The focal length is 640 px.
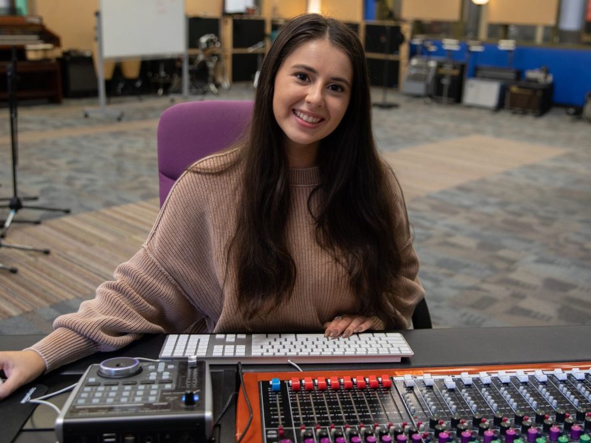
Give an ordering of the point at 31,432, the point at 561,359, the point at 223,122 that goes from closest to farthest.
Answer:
the point at 31,432, the point at 561,359, the point at 223,122

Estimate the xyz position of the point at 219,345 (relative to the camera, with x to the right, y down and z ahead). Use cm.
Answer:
(-13, 20, 105)

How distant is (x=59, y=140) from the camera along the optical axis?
575 cm

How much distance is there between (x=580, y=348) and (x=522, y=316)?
66.8 inches

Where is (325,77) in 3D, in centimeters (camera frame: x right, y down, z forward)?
(5, -25, 113)

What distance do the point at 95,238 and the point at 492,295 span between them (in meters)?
2.05

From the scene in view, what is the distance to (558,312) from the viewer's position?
2766mm

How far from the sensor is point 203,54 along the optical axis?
906 cm

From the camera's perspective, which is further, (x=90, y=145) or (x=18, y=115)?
(x=18, y=115)

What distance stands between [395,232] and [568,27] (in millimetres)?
8179

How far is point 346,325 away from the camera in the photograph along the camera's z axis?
3.85 ft

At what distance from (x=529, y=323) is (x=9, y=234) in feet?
8.70

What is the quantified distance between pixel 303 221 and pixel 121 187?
3397mm

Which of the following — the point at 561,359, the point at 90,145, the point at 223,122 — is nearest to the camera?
the point at 561,359

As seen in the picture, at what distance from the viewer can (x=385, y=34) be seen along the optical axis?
9326 millimetres

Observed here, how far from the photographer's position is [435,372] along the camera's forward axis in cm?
98

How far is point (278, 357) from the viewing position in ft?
3.31

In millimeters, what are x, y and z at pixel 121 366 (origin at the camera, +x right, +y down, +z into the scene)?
(-233, 195, 854)

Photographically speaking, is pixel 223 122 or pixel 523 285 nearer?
pixel 223 122

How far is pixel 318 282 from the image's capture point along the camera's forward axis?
123cm

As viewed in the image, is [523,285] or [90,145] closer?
[523,285]

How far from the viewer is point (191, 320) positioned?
129 centimetres

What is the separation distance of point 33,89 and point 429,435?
25.9 feet
